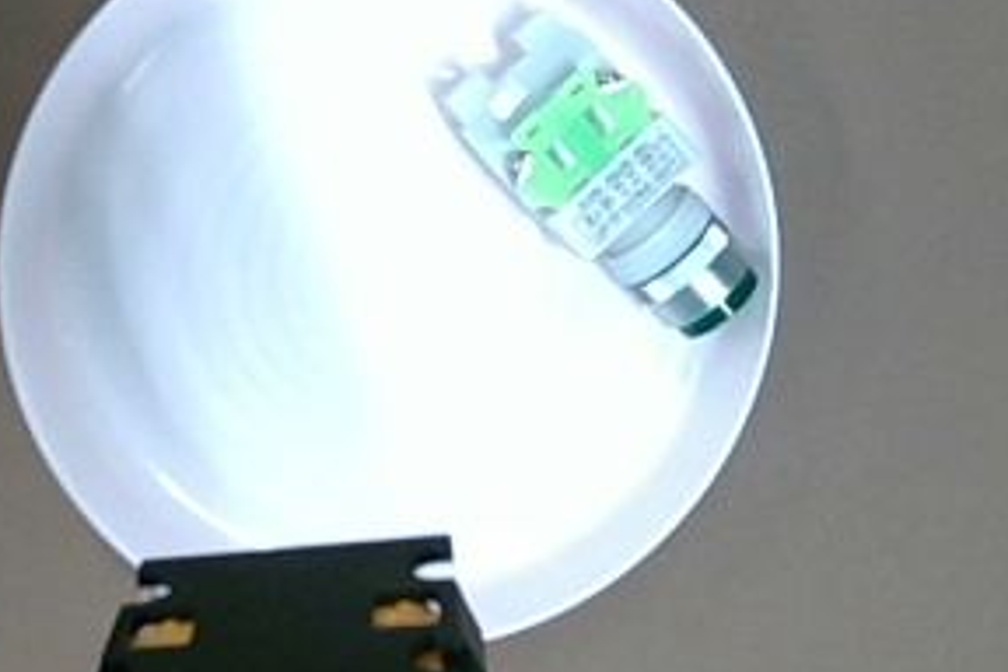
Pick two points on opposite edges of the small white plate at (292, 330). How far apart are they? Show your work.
Actual size: about 18.2 cm
Opposite edges: (11, 168), (770, 319)
Size in the image = sqrt((770 - 11)^2 + (319 - 168)^2) = 774 px
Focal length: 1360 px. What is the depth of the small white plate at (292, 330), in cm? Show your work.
Distance from the camera = focal length * actual size / size in the image = 1360 * 18.2 / 774 = 32.0 cm
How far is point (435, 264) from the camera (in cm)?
33.2
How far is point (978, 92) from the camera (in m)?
0.339
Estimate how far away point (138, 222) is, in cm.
32.4
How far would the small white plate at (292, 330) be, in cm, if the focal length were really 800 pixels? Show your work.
Distance from the camera = focal length * actual size / size in the image = 800 * 18.2 / 774 = 18.8 cm
